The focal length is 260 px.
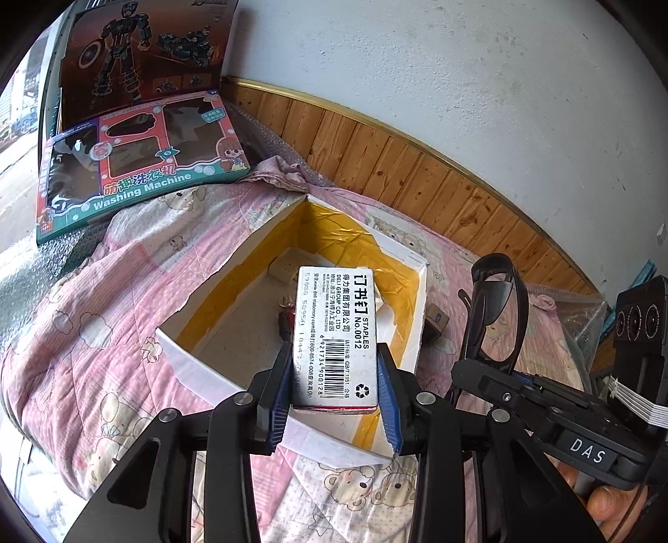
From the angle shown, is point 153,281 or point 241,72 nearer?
point 153,281

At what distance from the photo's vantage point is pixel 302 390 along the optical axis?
101 mm

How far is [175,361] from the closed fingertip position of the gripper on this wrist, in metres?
0.167

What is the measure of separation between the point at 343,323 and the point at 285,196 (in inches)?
21.24

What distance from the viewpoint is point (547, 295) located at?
28.60 inches

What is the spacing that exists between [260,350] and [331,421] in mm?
131

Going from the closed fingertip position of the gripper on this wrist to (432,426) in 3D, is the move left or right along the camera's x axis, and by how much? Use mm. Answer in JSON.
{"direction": "right", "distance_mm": 30}

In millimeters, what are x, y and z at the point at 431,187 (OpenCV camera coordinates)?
(272, -265, 643)

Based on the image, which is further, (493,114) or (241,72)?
(241,72)

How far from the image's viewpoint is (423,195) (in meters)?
0.663

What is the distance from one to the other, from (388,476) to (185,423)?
302mm

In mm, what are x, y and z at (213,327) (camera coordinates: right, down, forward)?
(-153, 57, 299)

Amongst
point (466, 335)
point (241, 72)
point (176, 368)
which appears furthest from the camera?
point (241, 72)

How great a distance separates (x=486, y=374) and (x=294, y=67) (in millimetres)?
739

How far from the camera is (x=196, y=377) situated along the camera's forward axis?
19.8 cm

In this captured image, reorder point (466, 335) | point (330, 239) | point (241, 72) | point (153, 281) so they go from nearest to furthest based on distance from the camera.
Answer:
point (466, 335) < point (153, 281) < point (330, 239) < point (241, 72)

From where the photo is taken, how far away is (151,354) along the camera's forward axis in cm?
25.6

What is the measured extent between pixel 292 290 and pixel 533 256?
804 mm

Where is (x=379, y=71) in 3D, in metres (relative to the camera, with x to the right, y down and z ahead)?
(0.112, -0.520, 0.465)

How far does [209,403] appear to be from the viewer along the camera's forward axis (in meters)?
0.251

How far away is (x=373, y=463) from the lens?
180mm

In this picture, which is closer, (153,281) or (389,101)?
(153,281)

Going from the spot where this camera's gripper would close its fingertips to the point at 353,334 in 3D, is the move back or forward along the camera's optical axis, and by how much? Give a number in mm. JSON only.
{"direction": "back", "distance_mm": 18}

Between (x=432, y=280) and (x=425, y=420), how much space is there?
550 millimetres

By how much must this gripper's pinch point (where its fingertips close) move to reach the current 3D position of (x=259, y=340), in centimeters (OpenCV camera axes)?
(-10.0, 4.3, 20.2)

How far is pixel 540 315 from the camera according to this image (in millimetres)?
714

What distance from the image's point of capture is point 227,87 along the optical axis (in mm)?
535
